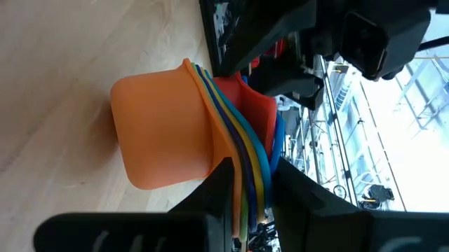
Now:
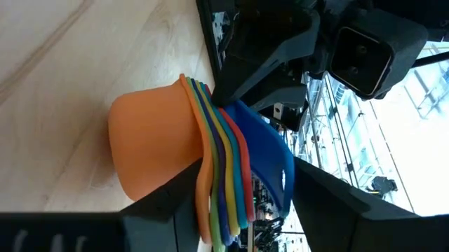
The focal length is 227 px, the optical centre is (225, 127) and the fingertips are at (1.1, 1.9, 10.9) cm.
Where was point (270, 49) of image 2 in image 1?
[273, 21]
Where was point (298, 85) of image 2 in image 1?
[307, 78]
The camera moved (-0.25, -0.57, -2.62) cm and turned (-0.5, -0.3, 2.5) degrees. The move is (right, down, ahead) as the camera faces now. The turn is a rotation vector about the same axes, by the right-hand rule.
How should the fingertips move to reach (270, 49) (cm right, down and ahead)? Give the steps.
Same point in image 1: (273, 21)
Lens distortion: small
Without the rotation = (273, 21) rotated by (0.5, 0.3, -2.5) degrees = (270, 16)
Disparity in y = 16 - 49 = -33 px
Pixels from centre = 16 - 127 = -111 px
Depth = (focal length × move down - pixels from centre × move ahead) / disparity = (227 × (-0.57) - (-111) × (-2.62)) / (-33) = (-129.39 - 290.82) / (-33) = -420.21 / (-33) = 12.7 cm
Right of the camera = (x - centre x) × depth / focal length = (270 - 225) × 12.7 / 227 = 2.5 cm
Down from the camera = (y - centre y) × depth / focal length = (49 - 127) × 12.7 / 227 = -4.4 cm
Offset = (right, down, depth) - fingertips = (2.5, -4.4, 12.7) - (1.1, 1.9, 10.9) = (1.4, -6.3, 1.8) cm
Between the fingers? no
